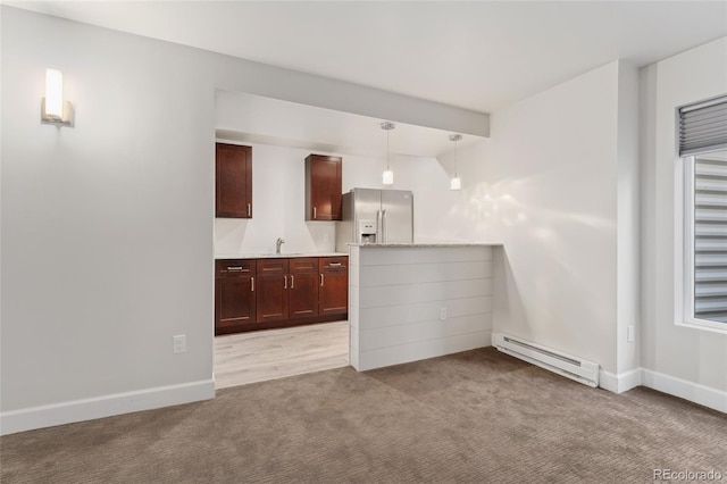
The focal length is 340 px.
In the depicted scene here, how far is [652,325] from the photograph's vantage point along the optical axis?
108 inches

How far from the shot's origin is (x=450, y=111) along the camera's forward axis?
3.62m

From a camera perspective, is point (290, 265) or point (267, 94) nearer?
point (267, 94)

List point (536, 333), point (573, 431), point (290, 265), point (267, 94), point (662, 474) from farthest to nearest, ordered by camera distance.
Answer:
point (290, 265) > point (536, 333) > point (267, 94) > point (573, 431) > point (662, 474)

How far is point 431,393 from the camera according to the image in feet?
8.65

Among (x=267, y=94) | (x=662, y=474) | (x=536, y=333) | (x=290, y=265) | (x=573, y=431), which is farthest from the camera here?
(x=290, y=265)

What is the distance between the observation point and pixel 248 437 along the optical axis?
205cm

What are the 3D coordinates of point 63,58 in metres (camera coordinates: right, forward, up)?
(-1.96, 2.21, 1.19)

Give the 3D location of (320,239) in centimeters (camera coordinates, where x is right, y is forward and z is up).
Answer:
(-69, 547, 5)

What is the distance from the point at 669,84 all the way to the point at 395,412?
10.6 ft

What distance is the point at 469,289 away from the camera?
373 cm

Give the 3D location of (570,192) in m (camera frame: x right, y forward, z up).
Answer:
(1.83, 3.00, 0.44)

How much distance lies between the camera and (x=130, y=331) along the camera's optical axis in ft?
7.83

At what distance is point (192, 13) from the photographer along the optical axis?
6.95 feet

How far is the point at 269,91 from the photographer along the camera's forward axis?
9.07 ft

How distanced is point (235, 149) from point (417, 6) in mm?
3233

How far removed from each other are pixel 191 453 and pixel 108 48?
265 cm

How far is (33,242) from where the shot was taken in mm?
2158

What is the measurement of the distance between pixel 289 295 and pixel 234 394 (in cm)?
201

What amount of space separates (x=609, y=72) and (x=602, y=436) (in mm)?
2674

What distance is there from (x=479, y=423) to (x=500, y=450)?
0.29 metres

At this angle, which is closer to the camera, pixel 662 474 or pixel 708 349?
pixel 662 474
